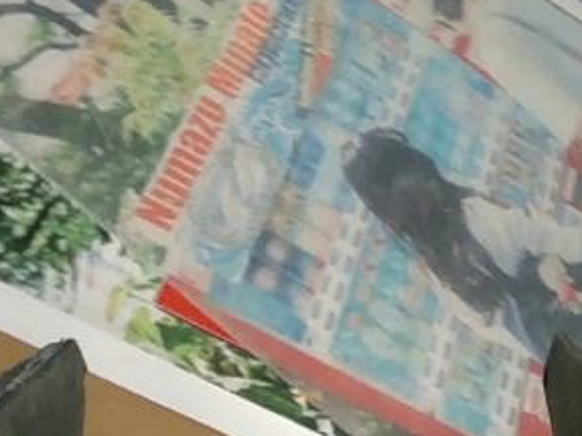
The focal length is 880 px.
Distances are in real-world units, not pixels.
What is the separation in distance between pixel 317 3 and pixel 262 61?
46mm

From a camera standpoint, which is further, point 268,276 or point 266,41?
point 266,41

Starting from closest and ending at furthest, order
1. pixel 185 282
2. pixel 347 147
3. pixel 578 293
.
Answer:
pixel 185 282 → pixel 347 147 → pixel 578 293

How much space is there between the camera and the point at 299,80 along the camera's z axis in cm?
35.7

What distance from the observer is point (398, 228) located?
348mm

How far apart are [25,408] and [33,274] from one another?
0.538 ft

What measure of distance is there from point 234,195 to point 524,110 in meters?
0.163

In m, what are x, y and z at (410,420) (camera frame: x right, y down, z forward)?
(0.043, 0.073, 0.313)

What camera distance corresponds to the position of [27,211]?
28.5 cm

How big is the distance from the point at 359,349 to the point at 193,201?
8.0cm

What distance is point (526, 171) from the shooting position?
15.52 inches

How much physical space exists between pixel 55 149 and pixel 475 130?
0.609ft

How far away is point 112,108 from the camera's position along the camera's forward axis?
0.315 m

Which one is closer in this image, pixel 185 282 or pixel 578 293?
pixel 185 282

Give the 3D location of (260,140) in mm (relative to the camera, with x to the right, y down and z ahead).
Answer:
(-11, -29, 336)

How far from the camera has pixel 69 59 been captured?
0.315 m

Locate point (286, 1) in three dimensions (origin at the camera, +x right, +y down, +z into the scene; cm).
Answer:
(-0.1, -9.0, 37.1)

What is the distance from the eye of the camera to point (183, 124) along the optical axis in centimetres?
32.4

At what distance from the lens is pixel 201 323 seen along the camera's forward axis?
294 millimetres

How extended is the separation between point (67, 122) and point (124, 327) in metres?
0.074

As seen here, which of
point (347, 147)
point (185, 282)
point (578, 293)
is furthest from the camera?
point (578, 293)

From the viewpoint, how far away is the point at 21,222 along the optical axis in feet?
0.925
